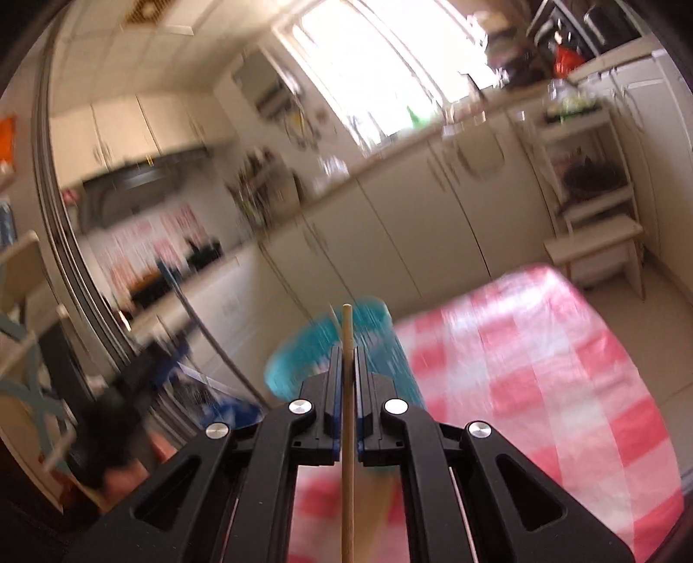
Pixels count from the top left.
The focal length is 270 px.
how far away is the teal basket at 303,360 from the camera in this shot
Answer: It's 0.9ft away.
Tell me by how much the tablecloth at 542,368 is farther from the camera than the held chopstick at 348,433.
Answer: 0.4ft.
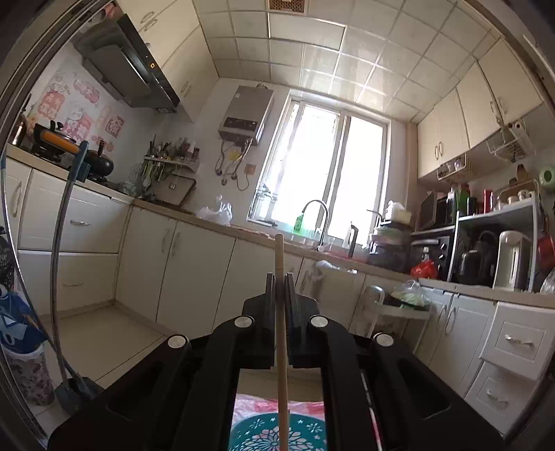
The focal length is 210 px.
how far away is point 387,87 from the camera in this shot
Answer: It's 4.8ft away.
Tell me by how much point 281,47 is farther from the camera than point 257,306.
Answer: 4.1ft.
